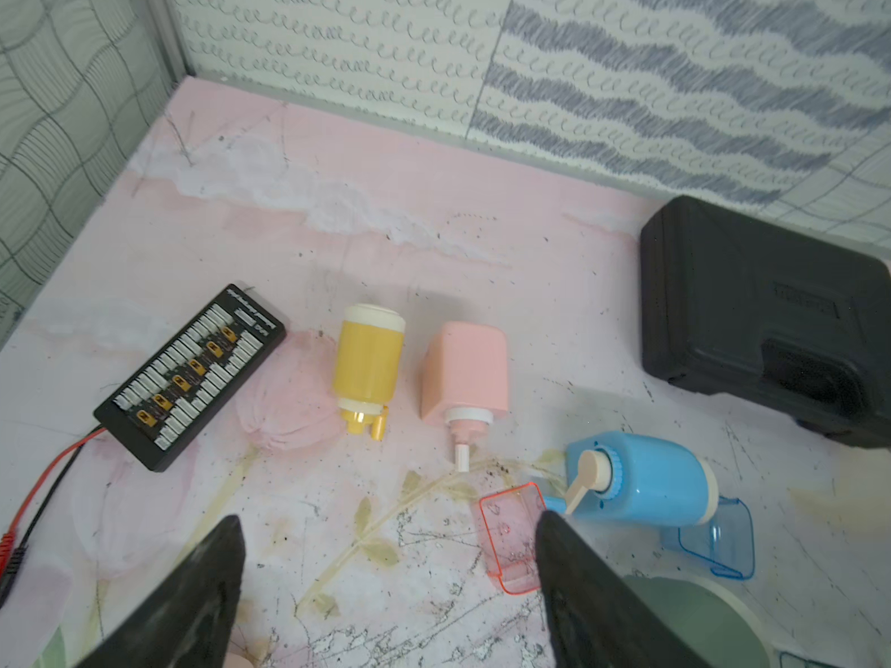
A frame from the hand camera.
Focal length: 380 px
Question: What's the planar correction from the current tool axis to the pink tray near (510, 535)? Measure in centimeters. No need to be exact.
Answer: 10 cm to the right, 20 cm down

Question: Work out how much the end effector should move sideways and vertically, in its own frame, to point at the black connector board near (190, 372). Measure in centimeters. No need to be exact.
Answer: 16 cm to the left, 9 cm down

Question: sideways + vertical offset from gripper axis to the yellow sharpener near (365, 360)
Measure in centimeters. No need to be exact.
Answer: 2 cm to the left, 5 cm down

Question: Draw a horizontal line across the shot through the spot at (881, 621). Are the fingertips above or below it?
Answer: above

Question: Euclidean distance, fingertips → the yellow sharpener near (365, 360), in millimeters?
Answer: 171 mm

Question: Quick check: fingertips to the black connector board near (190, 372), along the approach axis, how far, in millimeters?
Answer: 198 mm

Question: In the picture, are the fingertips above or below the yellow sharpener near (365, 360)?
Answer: below

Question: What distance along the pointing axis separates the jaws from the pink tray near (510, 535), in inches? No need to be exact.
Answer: 5 in

